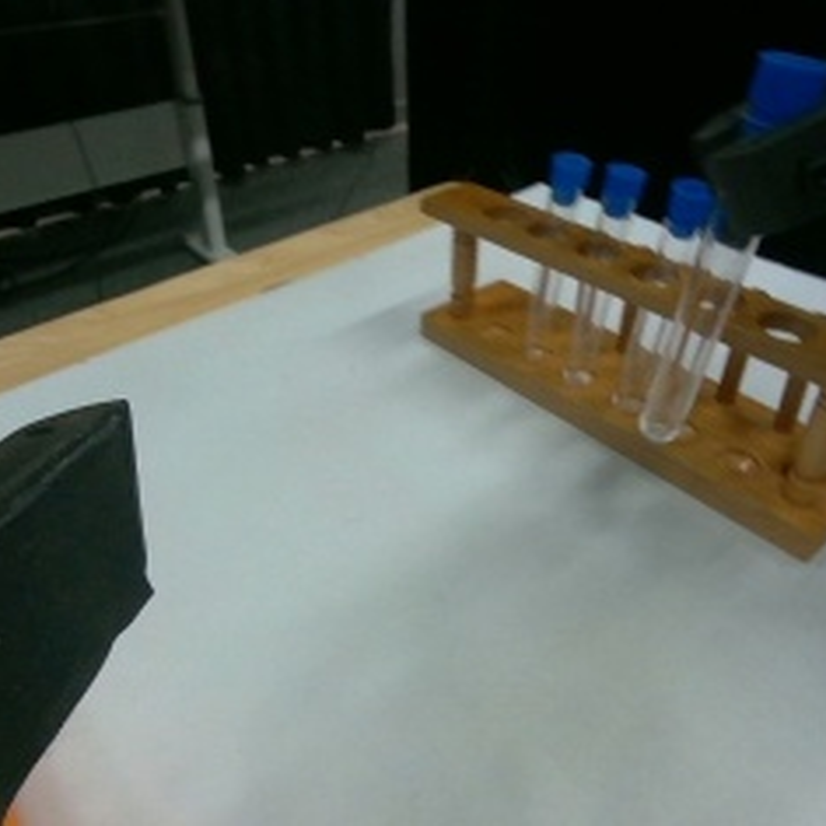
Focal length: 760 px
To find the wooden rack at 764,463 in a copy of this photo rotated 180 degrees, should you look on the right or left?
left
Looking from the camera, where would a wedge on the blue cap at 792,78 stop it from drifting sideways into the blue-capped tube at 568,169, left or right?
left
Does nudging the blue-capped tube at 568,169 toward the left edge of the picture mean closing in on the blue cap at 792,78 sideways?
no
